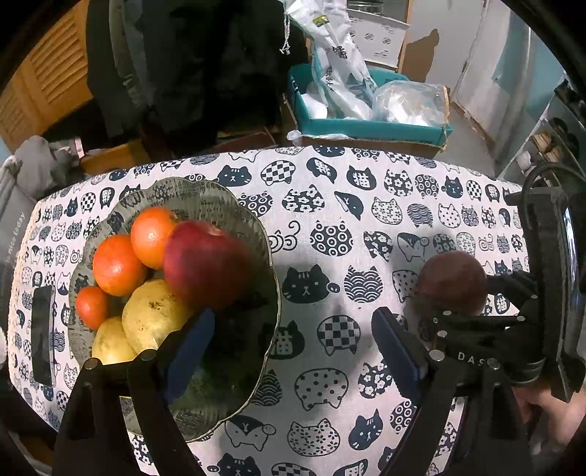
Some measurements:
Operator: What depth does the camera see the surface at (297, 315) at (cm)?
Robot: 17.8
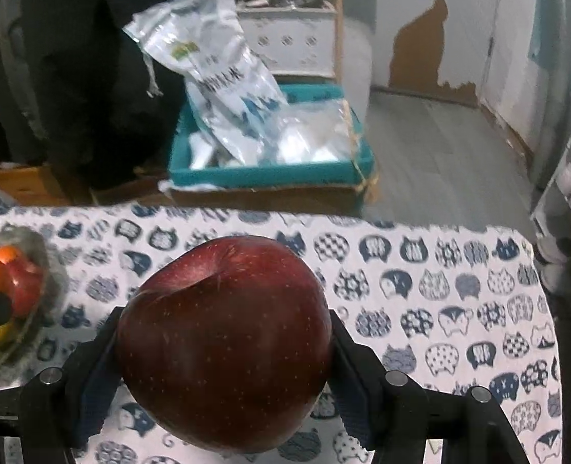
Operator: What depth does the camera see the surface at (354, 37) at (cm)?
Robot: 89.5
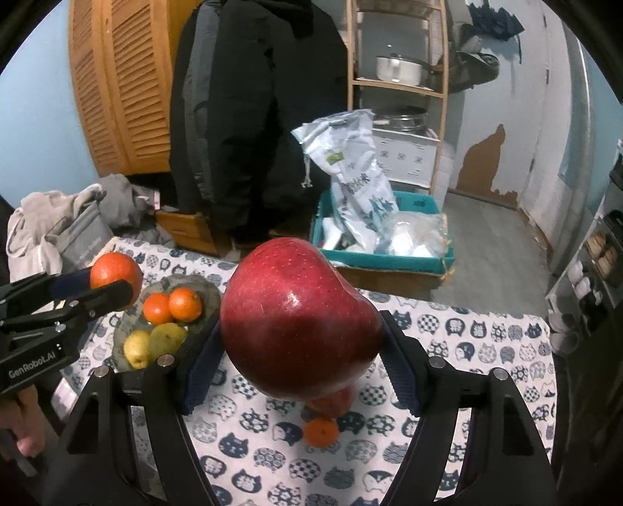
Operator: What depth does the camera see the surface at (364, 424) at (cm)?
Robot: 26.5
